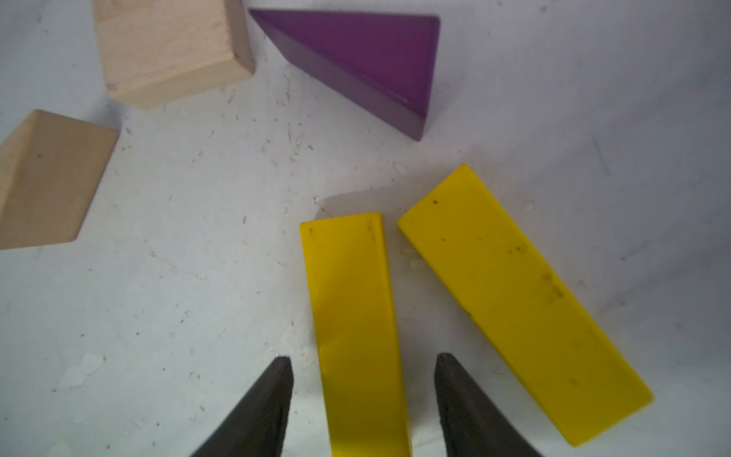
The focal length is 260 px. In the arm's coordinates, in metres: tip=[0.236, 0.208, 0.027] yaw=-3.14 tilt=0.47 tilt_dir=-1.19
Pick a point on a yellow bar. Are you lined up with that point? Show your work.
Yellow bar: at (356, 317)
Going straight down, the gripper lands at: (363, 371)
Error right in the picture ≈ -0.003 m
Error up in the picture ≈ 0.018 m
Picture right, in the arm's axes = (cos(yaw), sin(yaw)) = (cos(-3.14), sin(-3.14)) = (-1.000, -0.002)
Picture up, in the arm's axes = (-sin(yaw), cos(yaw)) = (0.002, -1.000)
Move = error right × picture right + error up × picture up = -0.003 × (-1.000, -0.002) + 0.018 × (0.002, -1.000) = (0.003, -0.018) m
Goal = tip + move = (0.236, 0.208) + (0.003, -0.018) = (0.239, 0.190) m
Length of the move = √(0.003² + (-0.018)²) = 0.018 m
Lined up (within 0.02 m)? 0.018 < 0.02, so yes
